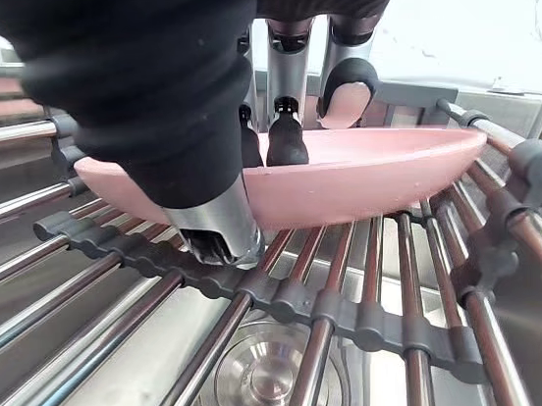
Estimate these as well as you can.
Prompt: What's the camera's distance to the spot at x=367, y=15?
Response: 9 cm

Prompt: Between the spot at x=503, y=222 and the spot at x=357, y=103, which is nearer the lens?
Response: the spot at x=503, y=222

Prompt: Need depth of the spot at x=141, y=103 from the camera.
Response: 5 cm

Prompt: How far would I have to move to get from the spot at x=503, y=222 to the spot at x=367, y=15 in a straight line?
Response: 7 cm

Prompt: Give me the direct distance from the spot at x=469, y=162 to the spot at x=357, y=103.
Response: 6 cm

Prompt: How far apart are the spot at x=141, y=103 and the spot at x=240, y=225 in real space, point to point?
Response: 4 cm

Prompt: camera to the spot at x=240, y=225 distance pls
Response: 8 cm

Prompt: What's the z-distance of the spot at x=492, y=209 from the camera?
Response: 9 cm

